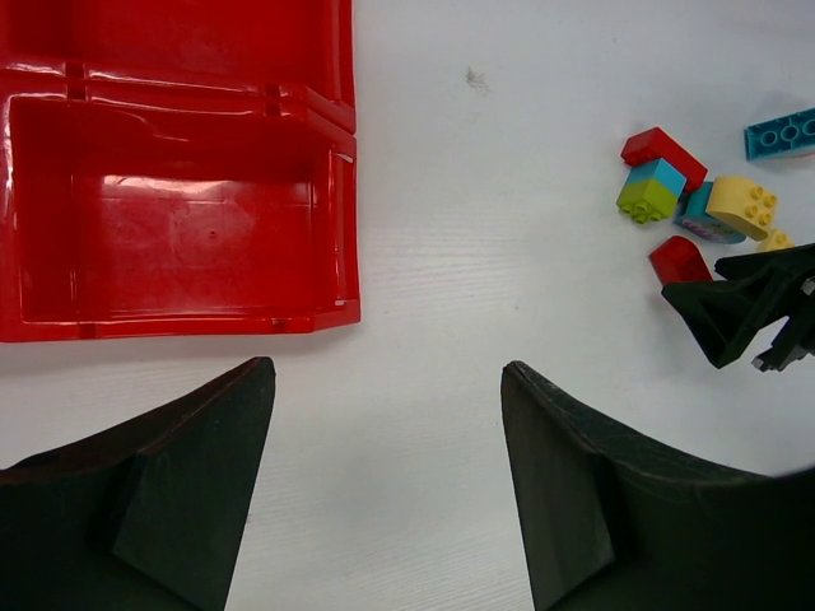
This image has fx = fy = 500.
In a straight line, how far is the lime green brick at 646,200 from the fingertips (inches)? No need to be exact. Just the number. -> 13
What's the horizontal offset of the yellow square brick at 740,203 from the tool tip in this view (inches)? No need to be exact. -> 11 to the right
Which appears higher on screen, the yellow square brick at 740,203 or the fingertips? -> the yellow square brick at 740,203
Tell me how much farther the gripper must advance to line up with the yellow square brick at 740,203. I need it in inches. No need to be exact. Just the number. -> 9
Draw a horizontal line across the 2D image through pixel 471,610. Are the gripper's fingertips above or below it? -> above
